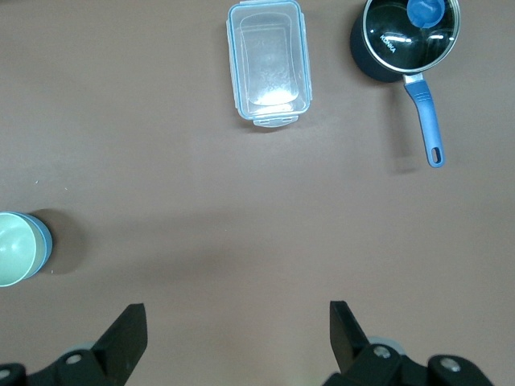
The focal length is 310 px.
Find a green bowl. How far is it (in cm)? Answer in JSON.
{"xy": [12, 249], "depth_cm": 61.9}
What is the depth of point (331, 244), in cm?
65.0
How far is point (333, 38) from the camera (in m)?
0.615
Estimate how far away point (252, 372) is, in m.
0.667
